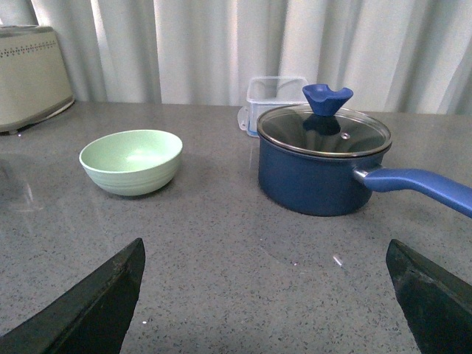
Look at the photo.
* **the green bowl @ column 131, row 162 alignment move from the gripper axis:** 172 mm to the left and 134 mm down
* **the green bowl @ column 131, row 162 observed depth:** 456 mm
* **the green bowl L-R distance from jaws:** 172 mm to the left
